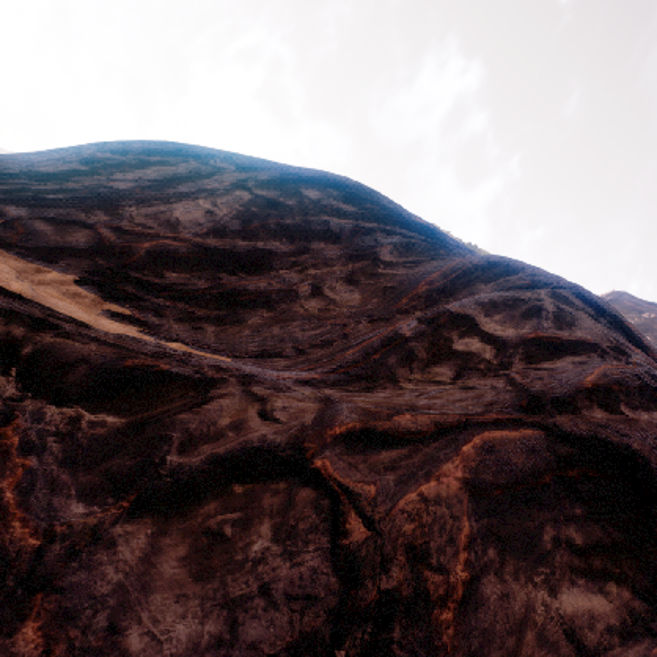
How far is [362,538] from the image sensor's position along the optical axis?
3.42 ft

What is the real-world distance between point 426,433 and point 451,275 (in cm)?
227

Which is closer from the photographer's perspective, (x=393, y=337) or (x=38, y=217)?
(x=393, y=337)

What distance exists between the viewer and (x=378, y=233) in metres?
4.50

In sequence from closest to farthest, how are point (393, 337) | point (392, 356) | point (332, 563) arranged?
point (332, 563) < point (392, 356) < point (393, 337)

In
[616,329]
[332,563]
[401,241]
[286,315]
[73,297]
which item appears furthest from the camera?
[401,241]

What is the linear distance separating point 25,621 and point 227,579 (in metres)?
0.33

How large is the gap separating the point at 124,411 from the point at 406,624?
0.82 m

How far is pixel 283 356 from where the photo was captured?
2528mm

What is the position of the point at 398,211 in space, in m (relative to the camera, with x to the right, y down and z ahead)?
(0.75, -1.20, 5.29)

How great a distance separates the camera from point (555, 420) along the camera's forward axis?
143 centimetres

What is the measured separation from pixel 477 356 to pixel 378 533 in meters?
1.18

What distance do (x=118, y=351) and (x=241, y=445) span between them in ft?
1.74

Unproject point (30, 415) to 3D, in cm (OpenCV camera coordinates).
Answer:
(-66, 20, 119)

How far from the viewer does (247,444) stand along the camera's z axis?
1.23m

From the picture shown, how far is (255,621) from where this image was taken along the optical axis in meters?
0.91

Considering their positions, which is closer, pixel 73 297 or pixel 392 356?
pixel 392 356

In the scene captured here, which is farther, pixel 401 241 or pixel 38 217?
pixel 401 241

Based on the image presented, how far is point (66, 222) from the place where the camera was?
143 inches

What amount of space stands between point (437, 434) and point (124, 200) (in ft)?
12.3

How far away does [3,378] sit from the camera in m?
1.28

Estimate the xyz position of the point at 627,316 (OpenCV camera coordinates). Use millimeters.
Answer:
(15301, -587, 24291)

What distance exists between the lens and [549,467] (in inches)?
49.0
